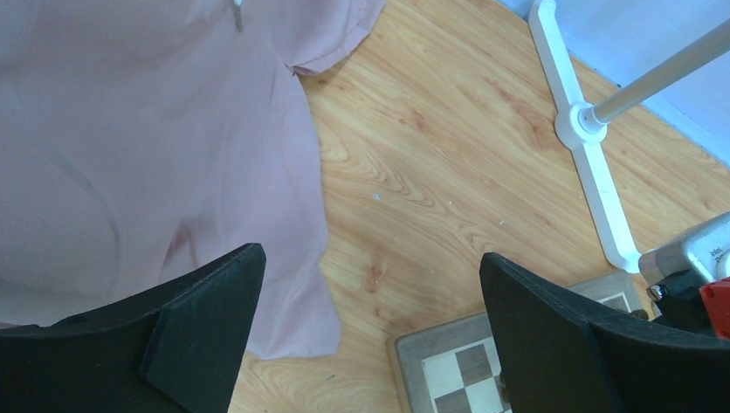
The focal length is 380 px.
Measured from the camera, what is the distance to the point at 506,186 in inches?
16.86

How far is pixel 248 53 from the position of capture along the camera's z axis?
0.903 feet

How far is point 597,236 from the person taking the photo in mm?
445

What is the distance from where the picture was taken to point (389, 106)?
1.362 ft

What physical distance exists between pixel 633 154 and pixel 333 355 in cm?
47.6

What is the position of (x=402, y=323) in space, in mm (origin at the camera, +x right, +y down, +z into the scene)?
(35, 109, 351)

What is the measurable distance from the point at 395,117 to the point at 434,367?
255mm

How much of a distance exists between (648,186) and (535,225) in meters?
0.20

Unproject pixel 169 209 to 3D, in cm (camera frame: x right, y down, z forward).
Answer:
(-11.6, 0.2, 22.5)

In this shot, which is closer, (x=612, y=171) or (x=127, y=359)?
(x=127, y=359)

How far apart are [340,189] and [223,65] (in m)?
0.16

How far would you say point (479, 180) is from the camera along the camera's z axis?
0.42 metres

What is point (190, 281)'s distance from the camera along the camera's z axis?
4.07 inches

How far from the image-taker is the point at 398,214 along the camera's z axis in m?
0.38

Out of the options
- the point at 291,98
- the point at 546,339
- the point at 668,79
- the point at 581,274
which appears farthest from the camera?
the point at 581,274

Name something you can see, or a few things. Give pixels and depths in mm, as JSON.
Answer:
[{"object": "pink cloth", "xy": [144, 154], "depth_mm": 202}, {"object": "board", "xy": [450, 364], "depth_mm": 326}]

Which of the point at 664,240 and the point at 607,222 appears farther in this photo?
the point at 664,240

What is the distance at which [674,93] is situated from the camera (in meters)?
0.53
